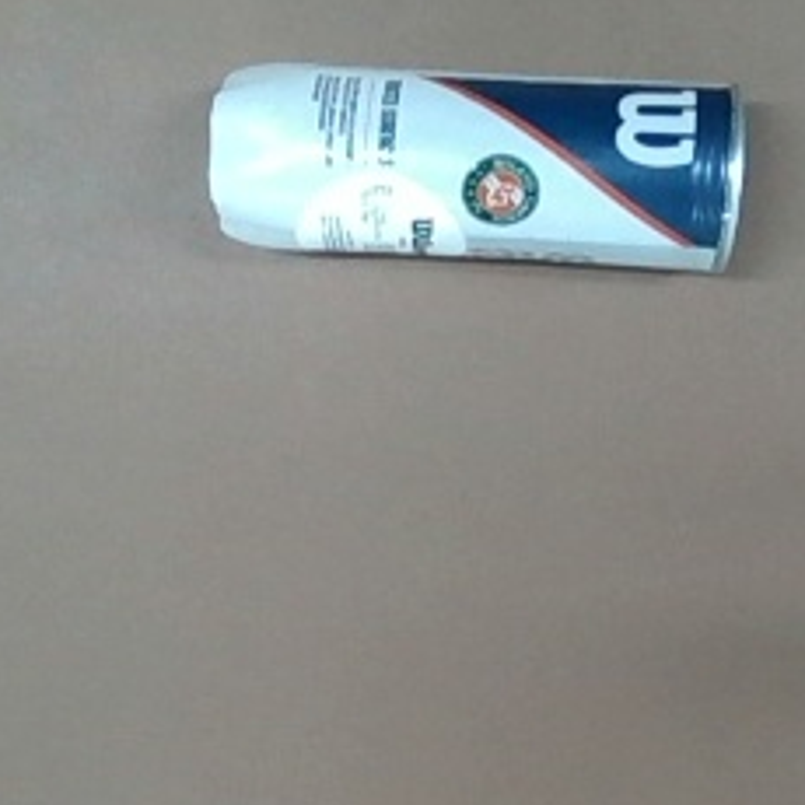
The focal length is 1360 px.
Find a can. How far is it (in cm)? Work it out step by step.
Position in the image: (327, 155)
Endpoints: (213, 152), (740, 180)
Apparent size = √((740 - 213)² + (180 - 152)²) = 528 px
Real size ≈ 20.7 cm
Distance = focal length · real size / apparent size = 1360 · 20.7 / 528 = 53.3 cm
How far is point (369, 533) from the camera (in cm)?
62.4
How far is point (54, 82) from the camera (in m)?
0.597
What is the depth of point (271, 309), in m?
0.610
